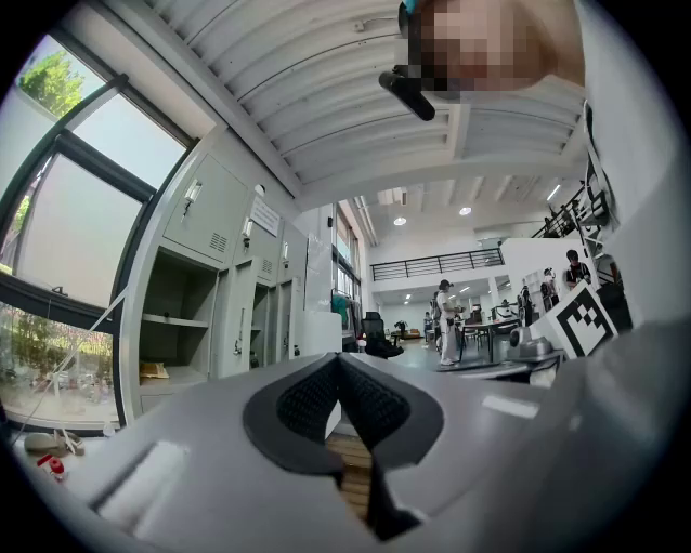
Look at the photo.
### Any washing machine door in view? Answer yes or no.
No

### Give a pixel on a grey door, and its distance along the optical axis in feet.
x=233, y=324, 1.3 feet

